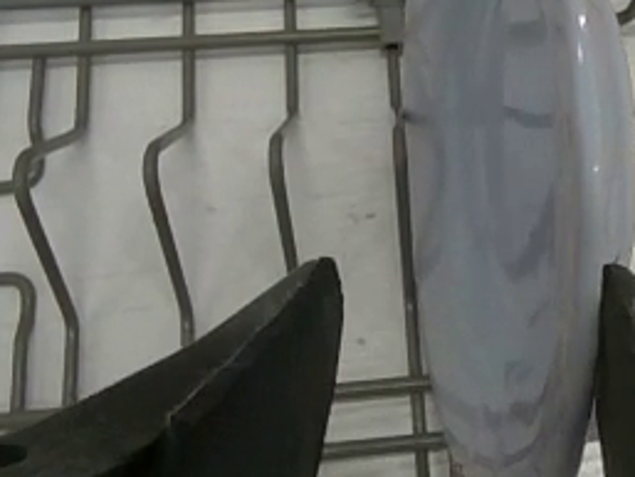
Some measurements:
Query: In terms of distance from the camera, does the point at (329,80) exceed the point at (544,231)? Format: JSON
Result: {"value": true}
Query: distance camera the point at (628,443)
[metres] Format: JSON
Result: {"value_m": 0.102}
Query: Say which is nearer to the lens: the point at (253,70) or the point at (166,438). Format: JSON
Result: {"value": "point at (166,438)"}
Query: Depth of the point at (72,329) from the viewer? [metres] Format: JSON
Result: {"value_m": 0.266}
